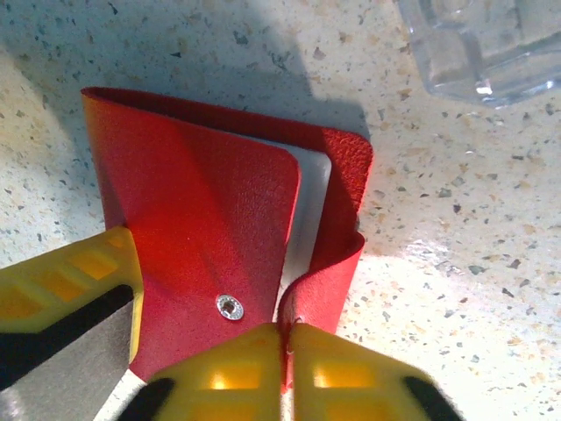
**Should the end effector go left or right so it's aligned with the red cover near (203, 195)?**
left

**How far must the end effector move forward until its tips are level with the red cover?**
20 millimeters

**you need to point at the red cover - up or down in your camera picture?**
up

